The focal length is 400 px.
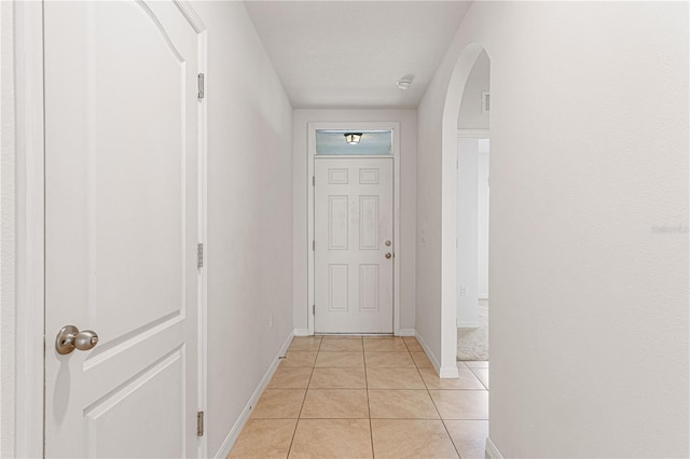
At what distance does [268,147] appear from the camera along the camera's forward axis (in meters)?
3.15

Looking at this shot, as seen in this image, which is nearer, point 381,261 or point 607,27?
point 607,27

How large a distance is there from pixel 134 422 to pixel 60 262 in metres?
0.59

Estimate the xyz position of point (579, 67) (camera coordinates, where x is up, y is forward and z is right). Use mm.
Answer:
(497, 1233, 719)

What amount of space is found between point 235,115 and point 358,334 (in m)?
3.11

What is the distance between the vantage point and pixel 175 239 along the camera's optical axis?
4.89 feet

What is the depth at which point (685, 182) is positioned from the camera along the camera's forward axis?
854 mm

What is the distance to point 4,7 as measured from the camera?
776 mm

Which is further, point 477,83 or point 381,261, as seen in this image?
point 381,261

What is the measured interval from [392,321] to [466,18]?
3170 millimetres

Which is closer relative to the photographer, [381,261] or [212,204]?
[212,204]

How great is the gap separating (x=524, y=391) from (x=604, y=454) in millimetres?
531

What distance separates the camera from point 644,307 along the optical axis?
967 millimetres

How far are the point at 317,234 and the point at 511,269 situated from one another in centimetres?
303

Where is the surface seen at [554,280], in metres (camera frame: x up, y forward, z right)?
(-0.18, 1.39, 0.73)

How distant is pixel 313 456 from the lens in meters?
2.06

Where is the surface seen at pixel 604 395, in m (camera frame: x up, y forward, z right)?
(-0.46, 1.12, 0.72)

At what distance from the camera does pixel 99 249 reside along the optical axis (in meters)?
1.05

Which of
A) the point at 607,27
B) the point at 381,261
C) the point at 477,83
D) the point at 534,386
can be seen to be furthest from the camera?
the point at 381,261

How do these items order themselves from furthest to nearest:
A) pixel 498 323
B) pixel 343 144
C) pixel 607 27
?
pixel 343 144 → pixel 498 323 → pixel 607 27

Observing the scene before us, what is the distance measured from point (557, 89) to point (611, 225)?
541 mm

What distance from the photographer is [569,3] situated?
1.28m

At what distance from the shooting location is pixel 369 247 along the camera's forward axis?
15.1ft
